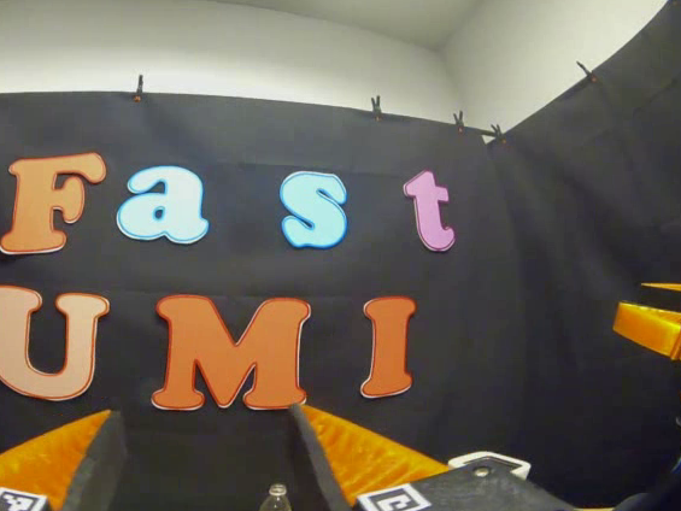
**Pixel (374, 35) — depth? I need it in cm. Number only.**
220.4

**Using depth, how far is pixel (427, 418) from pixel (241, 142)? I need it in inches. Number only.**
37.0

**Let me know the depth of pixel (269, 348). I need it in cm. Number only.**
83.0

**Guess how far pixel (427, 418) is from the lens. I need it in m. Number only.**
0.899

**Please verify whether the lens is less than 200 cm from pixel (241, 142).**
Yes.

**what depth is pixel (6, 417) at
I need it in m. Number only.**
0.555

